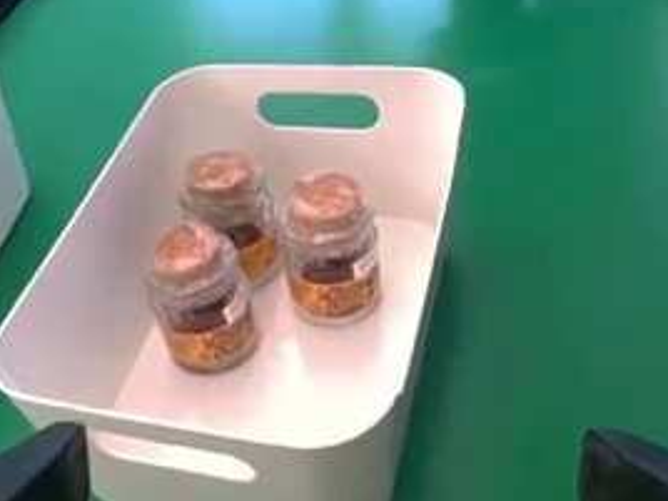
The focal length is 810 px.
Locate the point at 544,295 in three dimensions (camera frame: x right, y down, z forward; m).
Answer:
(0.092, 0.021, 0.370)

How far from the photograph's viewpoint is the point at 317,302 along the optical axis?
0.35 meters

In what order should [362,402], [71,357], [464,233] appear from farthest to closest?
[464,233] > [362,402] > [71,357]

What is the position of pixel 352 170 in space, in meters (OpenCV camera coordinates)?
(0.007, -0.037, 0.394)

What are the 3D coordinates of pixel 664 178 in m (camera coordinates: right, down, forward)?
(0.159, -0.034, 0.419)

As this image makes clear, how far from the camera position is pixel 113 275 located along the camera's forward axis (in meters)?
0.34

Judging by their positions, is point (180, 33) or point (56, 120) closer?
point (56, 120)

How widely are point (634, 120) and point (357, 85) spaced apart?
0.17 meters

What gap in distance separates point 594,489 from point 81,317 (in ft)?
0.82

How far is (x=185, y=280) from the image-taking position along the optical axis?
31.4cm

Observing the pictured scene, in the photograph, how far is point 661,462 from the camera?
0.309 feet

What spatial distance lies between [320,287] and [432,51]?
240mm

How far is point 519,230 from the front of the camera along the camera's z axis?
401mm

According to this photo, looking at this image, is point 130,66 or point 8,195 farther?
point 130,66

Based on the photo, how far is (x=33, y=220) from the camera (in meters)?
0.45

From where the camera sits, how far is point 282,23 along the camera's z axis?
0.58 metres

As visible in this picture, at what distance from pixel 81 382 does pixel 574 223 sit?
241 millimetres

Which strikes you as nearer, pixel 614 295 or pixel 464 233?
pixel 614 295

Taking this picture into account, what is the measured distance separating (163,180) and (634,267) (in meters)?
0.22

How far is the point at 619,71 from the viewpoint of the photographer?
19.31 inches

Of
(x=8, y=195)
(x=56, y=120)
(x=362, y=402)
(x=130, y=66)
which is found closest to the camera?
(x=362, y=402)

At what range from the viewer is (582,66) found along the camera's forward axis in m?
0.50

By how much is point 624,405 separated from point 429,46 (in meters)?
0.29
